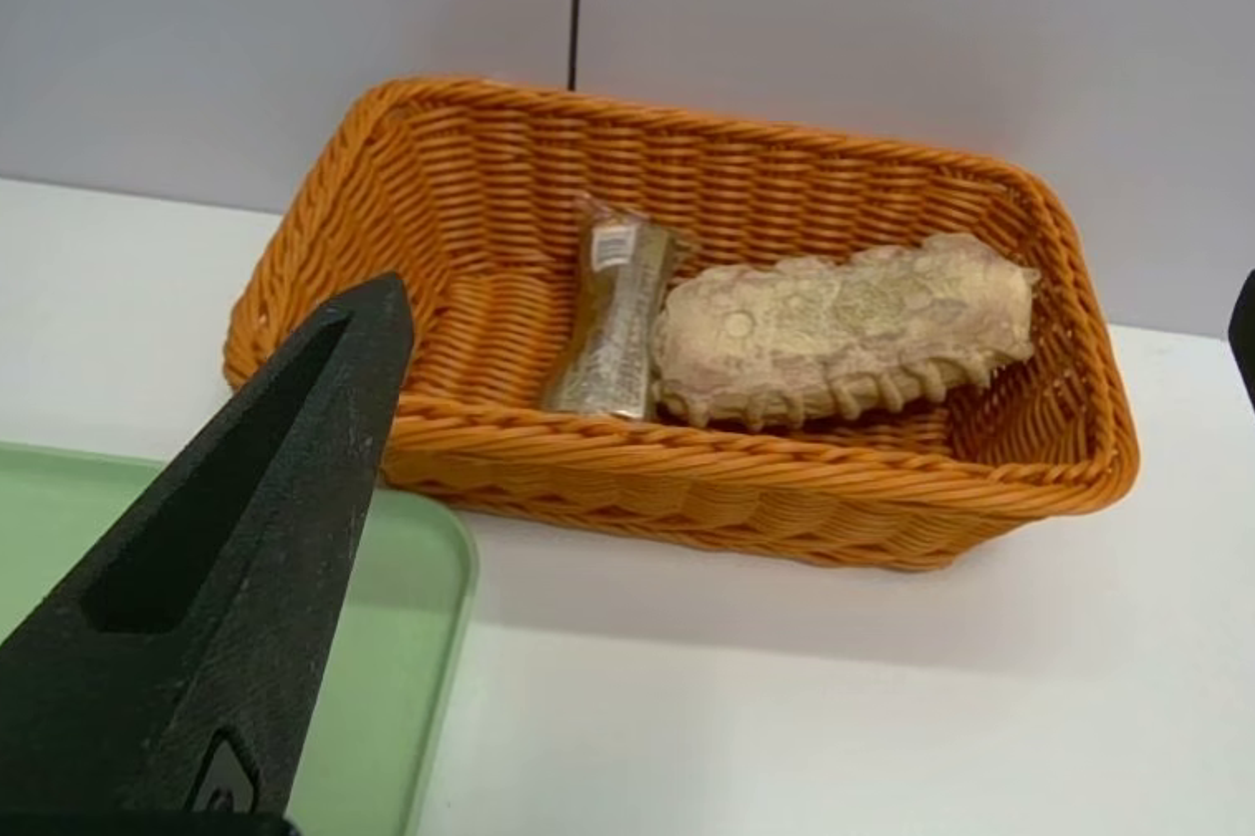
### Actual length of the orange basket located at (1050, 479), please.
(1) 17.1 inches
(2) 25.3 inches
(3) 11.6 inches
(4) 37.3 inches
(3) 11.6 inches

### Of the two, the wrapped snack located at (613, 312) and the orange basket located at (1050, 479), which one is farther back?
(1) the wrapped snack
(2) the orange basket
(1) the wrapped snack

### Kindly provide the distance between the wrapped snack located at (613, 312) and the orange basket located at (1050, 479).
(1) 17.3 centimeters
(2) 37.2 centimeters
(1) 17.3 centimeters

